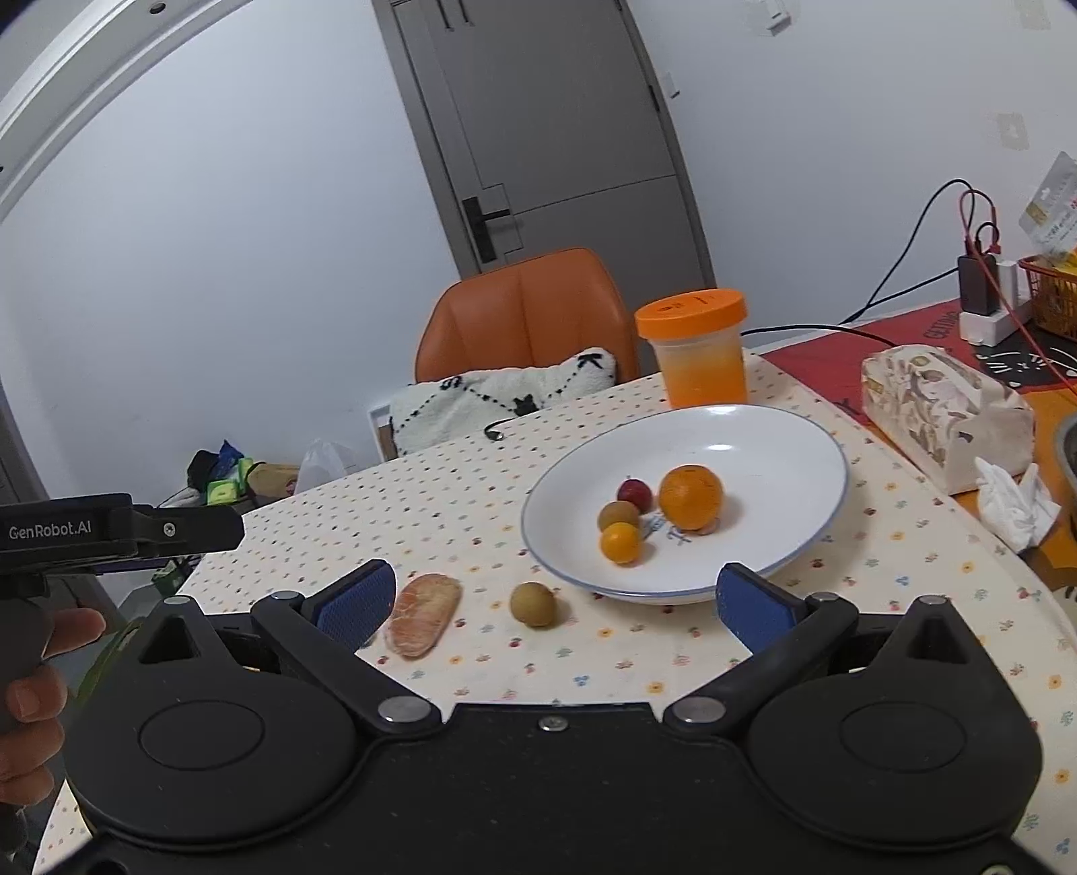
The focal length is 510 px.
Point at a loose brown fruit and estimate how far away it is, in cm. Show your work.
Position in the image: (534, 603)
Endpoints: (509, 605), (556, 605)
Apparent size = 556 − 509 = 47 px
Actual size ≈ 2.6 cm
Distance from the camera = focal length × actual size / apparent size = 510 × 2.6 / 47 = 28.2 cm
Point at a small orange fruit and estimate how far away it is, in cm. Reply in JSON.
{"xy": [620, 542], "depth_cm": 28.2}
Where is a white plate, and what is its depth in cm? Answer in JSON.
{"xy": [774, 458], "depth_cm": 31.7}
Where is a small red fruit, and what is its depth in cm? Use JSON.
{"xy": [635, 492], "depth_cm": 32.9}
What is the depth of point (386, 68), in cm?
130.8
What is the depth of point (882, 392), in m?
0.32
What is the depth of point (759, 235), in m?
1.26
